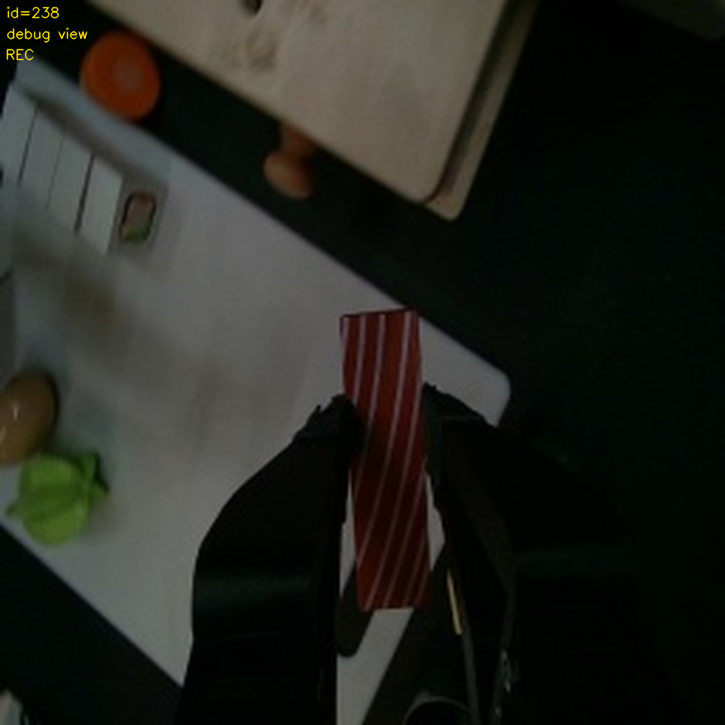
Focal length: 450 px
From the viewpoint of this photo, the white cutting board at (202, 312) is two hundred seventy-two millimetres away.
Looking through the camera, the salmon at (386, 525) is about one hundred thirty-three millimetres away.
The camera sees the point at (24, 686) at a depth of three hundred eighty-two millimetres.
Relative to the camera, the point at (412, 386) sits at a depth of one hundred thirty-one millimetres.
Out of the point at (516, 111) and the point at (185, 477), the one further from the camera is the point at (185, 477).
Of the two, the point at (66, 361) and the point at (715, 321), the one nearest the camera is the point at (715, 321).
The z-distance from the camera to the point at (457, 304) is two hundred thirty-one millimetres.
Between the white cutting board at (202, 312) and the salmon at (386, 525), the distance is one hundred eighty-four millimetres.
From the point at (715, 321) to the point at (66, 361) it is three hundred eighty-four millimetres.
